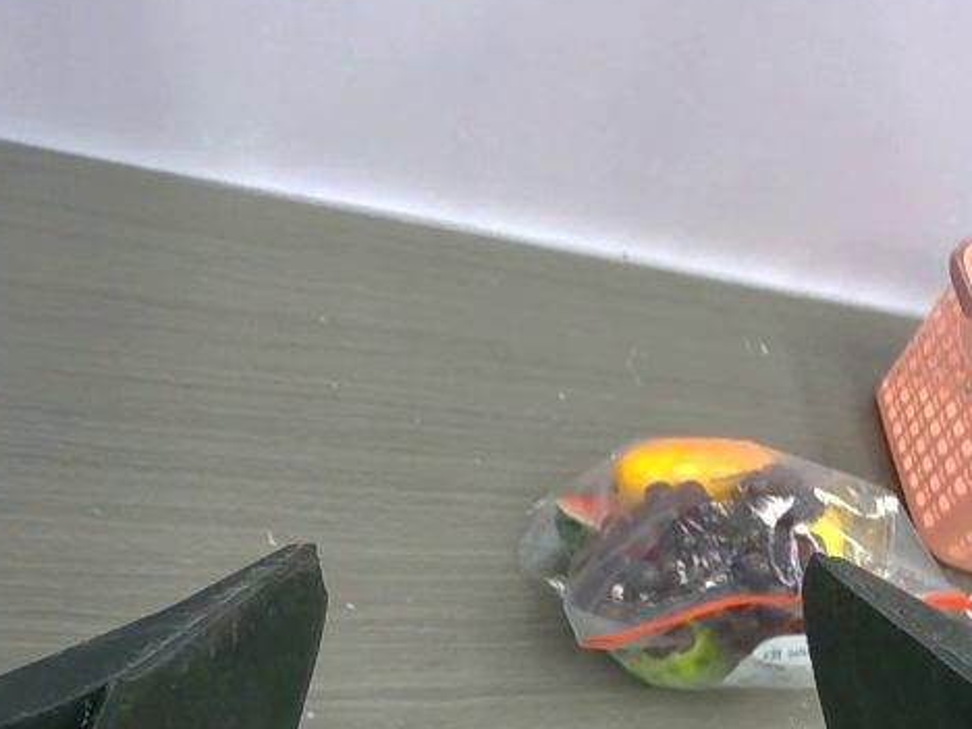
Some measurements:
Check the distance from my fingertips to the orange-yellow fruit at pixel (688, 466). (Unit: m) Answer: It's 0.370 meters.
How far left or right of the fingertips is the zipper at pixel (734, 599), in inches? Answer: 3.4 inches right or so.
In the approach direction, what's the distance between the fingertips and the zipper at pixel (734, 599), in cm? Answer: About 13.9 centimeters along the axis.
